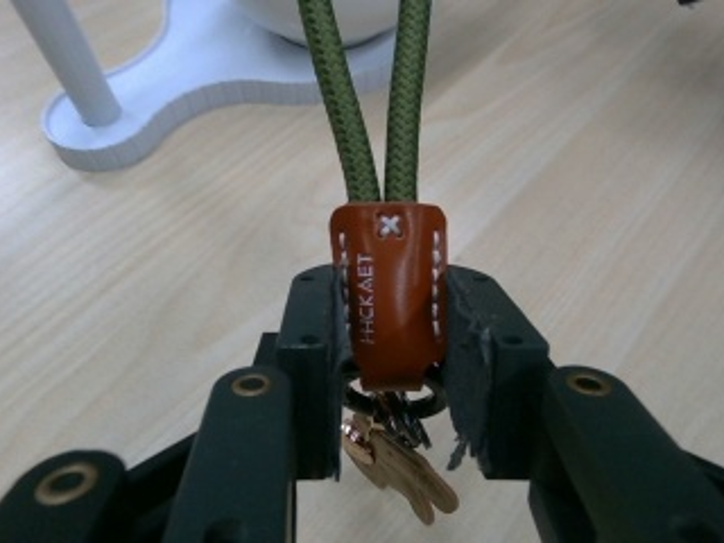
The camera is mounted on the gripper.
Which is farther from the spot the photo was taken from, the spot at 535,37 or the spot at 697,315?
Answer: the spot at 535,37
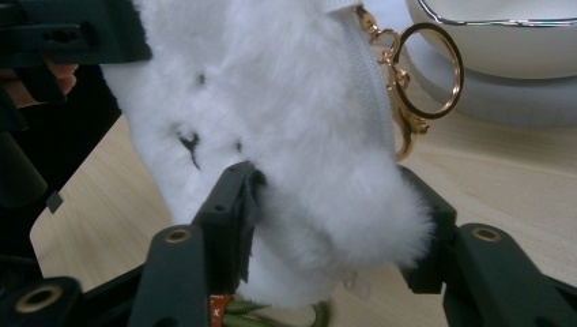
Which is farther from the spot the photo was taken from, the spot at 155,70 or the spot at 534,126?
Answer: the spot at 534,126
